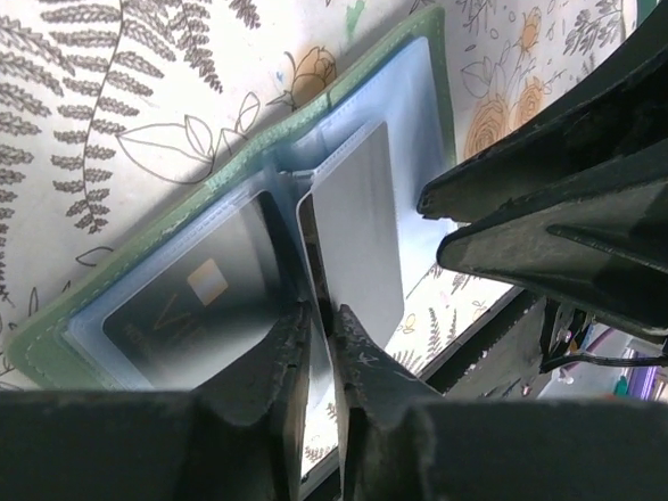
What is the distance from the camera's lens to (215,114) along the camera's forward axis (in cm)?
12.3

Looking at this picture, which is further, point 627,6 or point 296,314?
point 627,6

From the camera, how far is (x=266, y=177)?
0.14 metres

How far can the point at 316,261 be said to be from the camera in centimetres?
15.1

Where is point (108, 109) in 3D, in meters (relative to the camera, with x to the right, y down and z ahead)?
(-0.048, -0.030, 0.104)

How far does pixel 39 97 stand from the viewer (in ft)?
0.31

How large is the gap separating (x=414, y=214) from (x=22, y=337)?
0.14m

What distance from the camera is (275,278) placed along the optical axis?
6.09 inches

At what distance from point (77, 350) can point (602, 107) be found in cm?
17.1

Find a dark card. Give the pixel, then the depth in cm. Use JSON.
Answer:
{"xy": [195, 304], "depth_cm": 13.3}

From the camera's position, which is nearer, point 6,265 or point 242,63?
point 6,265

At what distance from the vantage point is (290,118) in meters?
0.14

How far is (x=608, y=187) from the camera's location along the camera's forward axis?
0.448 ft

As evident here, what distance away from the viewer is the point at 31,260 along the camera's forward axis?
0.10 metres

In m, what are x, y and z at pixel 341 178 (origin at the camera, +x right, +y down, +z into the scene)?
(0.002, -0.022, 0.150)

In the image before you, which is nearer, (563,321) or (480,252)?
(480,252)

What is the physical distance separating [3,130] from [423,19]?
13.4 cm

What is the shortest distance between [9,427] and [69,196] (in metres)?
0.08
